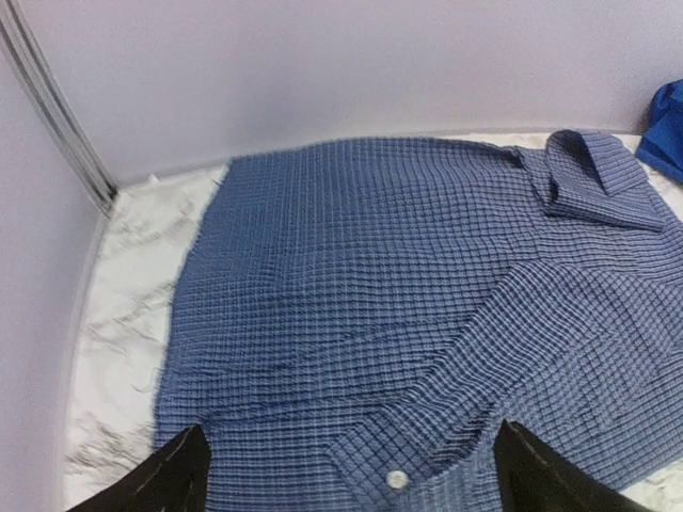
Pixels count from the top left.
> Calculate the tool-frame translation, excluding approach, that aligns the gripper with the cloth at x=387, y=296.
1.3 inches right, 2.9 inches down
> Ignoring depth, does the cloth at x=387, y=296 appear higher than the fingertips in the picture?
Yes
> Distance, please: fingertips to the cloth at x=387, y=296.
About 9.1 inches
